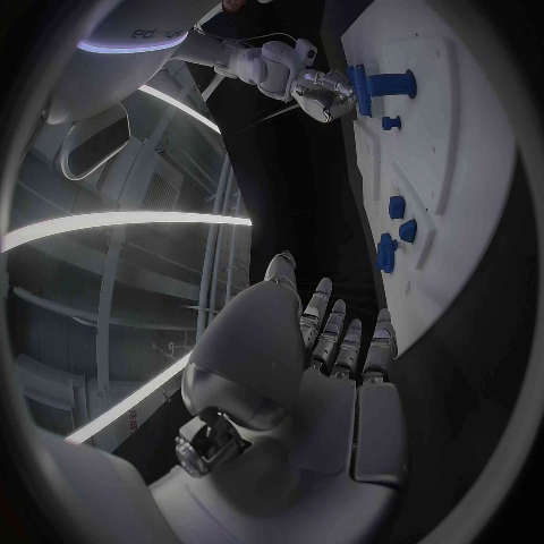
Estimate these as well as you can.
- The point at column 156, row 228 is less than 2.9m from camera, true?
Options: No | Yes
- Yes
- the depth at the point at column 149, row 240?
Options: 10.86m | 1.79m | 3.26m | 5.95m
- 1.79m
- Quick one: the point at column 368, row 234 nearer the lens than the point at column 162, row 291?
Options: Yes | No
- Yes
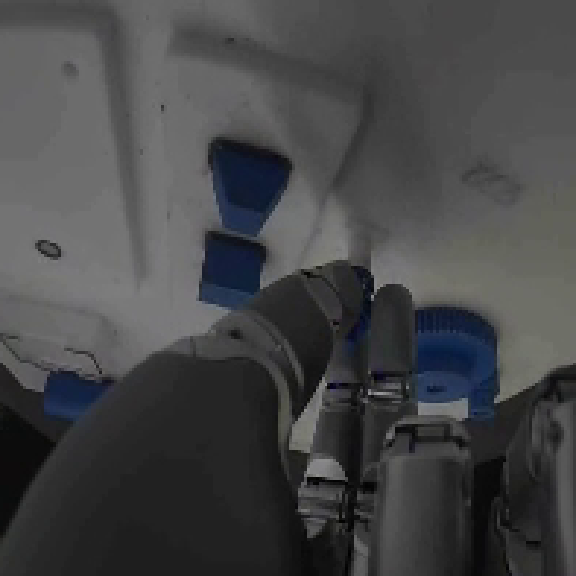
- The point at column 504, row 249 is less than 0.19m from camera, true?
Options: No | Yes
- Yes
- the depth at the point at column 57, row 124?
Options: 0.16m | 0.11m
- 0.11m
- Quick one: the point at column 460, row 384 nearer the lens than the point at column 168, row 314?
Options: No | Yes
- Yes
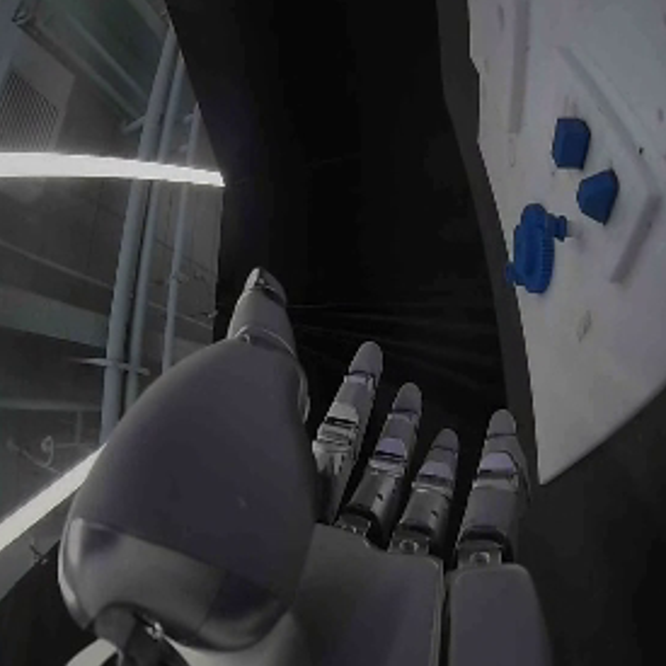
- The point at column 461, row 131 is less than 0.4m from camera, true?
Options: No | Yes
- No
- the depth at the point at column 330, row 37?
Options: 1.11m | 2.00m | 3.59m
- 1.11m
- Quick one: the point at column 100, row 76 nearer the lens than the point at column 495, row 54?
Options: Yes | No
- No
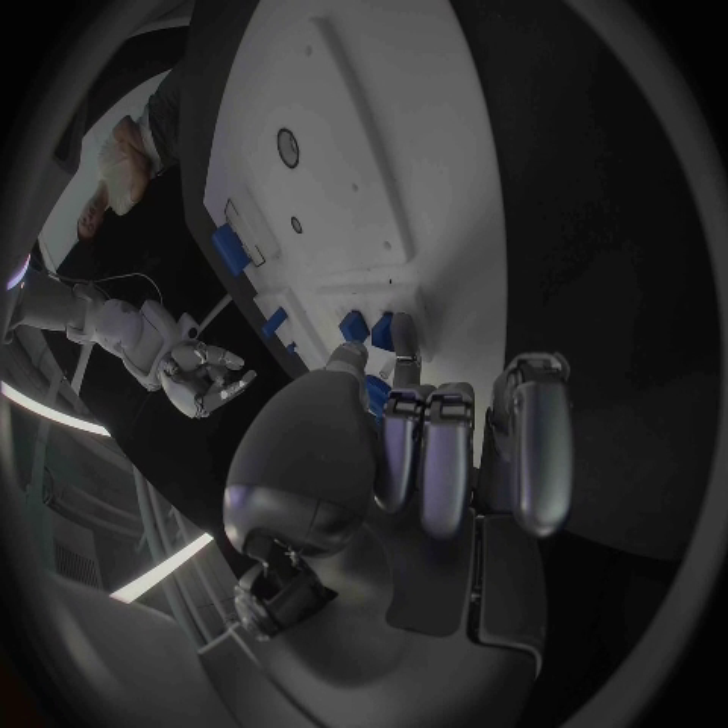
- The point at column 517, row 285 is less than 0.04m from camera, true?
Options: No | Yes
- No
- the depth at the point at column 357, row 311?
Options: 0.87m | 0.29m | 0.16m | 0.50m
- 0.16m
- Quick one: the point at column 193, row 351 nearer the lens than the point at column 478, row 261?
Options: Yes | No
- No
